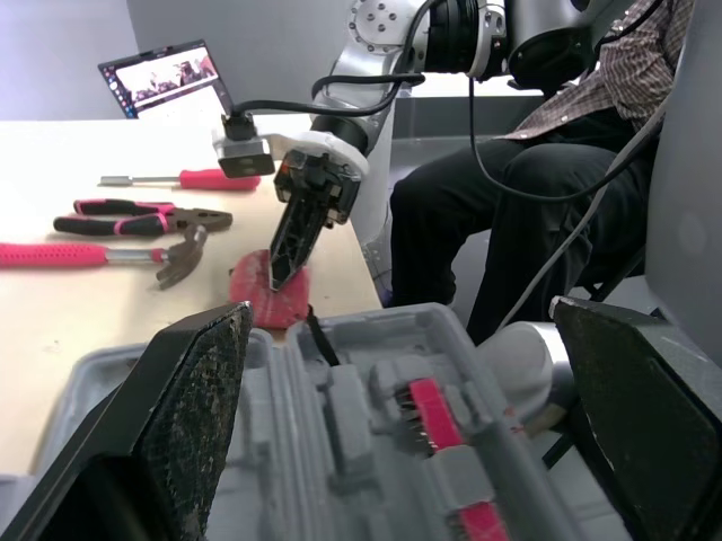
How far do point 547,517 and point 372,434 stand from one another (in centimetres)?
9.3

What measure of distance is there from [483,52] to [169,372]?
343mm

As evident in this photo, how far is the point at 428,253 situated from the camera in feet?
3.213

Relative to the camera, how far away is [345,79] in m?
0.318

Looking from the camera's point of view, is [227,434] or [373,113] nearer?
[227,434]

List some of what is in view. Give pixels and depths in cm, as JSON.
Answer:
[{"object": "seated person", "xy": [542, 170], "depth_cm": 74.7}]

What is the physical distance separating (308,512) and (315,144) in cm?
22.0

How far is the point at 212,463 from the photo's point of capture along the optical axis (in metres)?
0.076

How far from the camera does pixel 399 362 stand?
0.902 ft

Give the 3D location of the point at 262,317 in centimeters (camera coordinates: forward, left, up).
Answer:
(30.6, 7.1, -3.2)

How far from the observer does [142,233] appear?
390mm

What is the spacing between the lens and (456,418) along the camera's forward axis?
247mm

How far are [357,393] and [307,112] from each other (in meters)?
0.196

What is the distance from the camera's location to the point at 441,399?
0.253m

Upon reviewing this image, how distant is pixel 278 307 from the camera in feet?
1.018

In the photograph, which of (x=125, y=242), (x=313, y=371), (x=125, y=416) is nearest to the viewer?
(x=125, y=416)

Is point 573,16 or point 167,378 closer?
point 167,378

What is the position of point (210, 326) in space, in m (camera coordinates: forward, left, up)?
(0.079, 0.028, -0.010)
